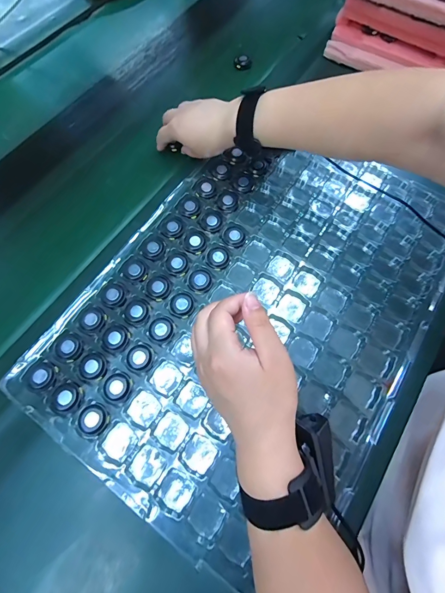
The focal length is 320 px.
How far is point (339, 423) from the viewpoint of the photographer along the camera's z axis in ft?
1.173

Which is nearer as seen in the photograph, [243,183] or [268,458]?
[268,458]

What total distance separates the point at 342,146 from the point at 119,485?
1.317 ft

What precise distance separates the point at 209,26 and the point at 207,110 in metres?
0.574

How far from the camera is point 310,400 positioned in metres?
0.367

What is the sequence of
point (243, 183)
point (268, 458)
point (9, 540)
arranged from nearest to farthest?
point (268, 458), point (9, 540), point (243, 183)

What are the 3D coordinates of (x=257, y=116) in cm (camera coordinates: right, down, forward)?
(3.9, -20.1, 33.6)

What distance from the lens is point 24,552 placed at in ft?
1.092

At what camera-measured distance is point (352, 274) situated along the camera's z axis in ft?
1.355

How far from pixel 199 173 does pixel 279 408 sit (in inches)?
12.84

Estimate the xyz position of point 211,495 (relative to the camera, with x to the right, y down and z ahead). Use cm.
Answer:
(-1.0, 19.0, 33.9)

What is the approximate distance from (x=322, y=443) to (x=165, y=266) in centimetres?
25.1

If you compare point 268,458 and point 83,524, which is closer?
point 268,458

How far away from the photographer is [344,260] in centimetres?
41.1

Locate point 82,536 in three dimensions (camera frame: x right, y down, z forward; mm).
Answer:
(-134, 228, 341)

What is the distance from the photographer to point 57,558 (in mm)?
332

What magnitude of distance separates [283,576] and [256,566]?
0.021 meters

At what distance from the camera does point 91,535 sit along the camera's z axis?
34.3cm

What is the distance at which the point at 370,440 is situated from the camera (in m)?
0.352

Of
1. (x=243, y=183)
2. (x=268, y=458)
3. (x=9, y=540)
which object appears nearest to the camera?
(x=268, y=458)

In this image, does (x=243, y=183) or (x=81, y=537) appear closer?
(x=81, y=537)

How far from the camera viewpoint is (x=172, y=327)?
380 mm

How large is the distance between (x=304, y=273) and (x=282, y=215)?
0.085 m
